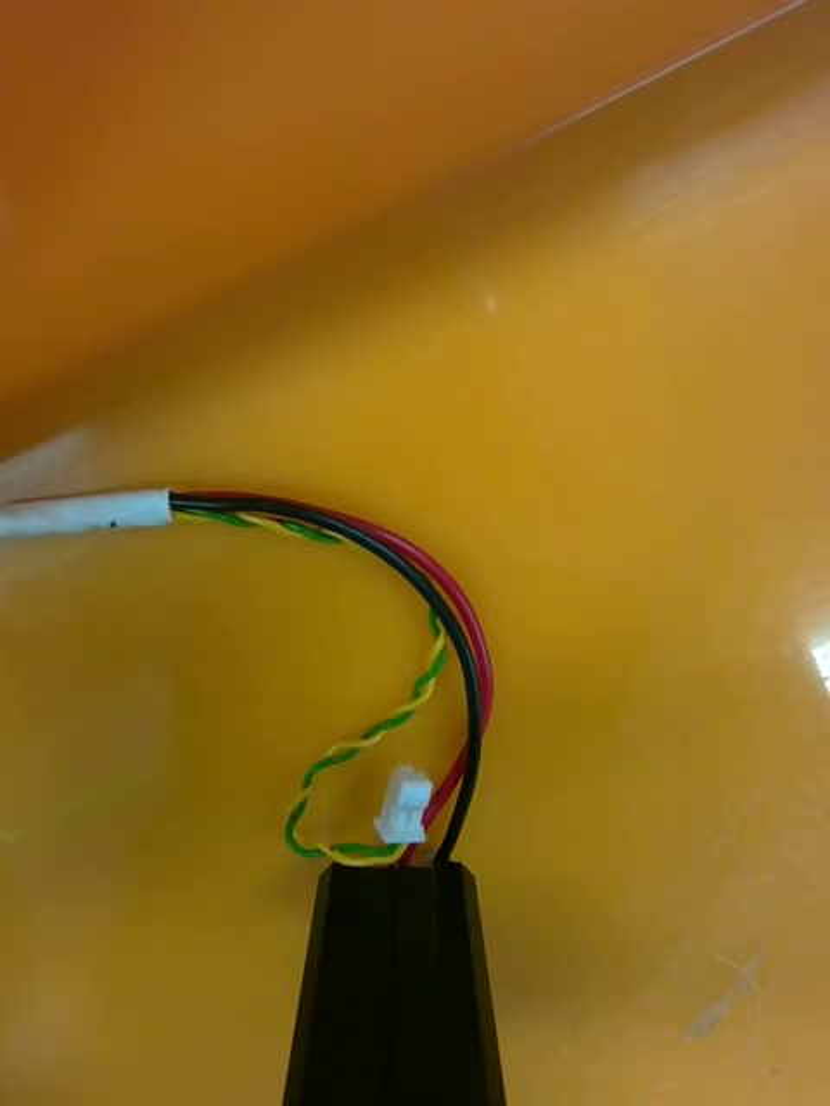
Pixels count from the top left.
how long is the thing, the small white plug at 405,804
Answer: 0.010m
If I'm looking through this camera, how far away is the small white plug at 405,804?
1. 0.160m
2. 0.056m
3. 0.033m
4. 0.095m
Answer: 4.
